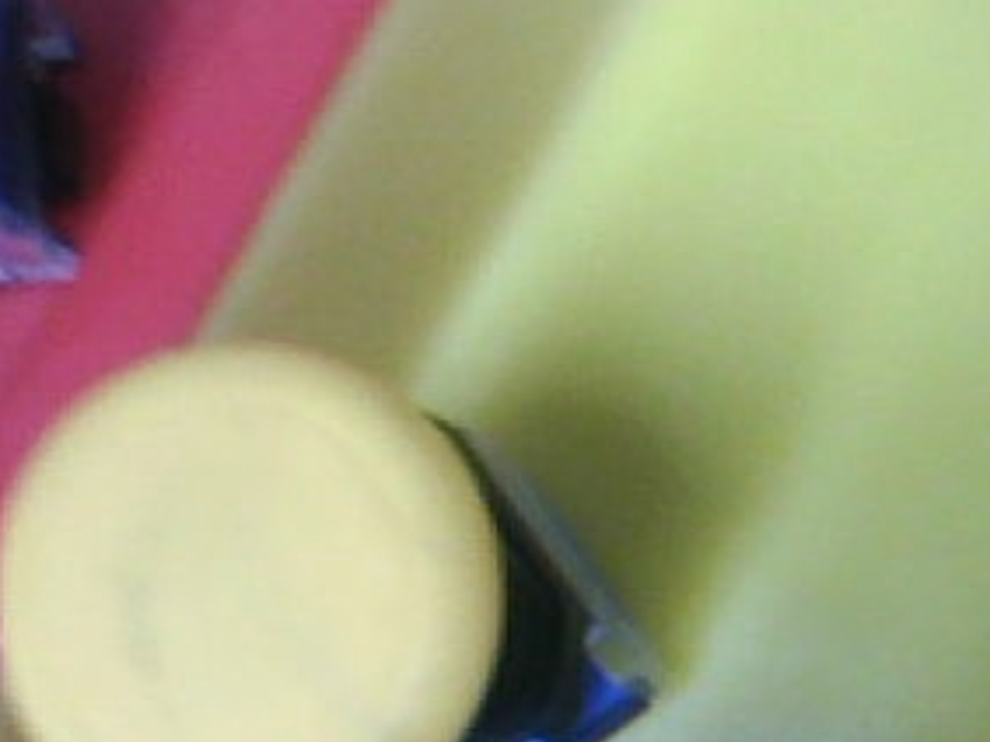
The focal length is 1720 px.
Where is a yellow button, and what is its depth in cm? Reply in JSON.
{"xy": [250, 558], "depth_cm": 12.7}
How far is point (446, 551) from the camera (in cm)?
12.6
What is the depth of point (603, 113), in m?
0.204
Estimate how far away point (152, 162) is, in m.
0.177
